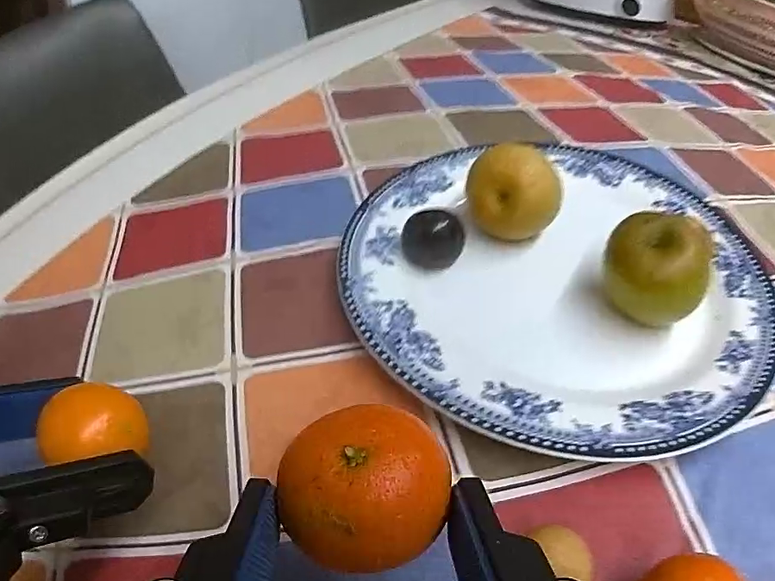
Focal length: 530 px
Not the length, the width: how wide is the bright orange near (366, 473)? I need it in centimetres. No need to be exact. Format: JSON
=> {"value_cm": 4}
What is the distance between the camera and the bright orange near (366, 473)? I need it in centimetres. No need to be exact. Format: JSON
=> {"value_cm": 11}
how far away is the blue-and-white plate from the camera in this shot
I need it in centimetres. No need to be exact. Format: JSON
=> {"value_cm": 21}
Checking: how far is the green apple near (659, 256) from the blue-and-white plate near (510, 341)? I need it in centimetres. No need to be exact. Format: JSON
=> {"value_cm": 7}
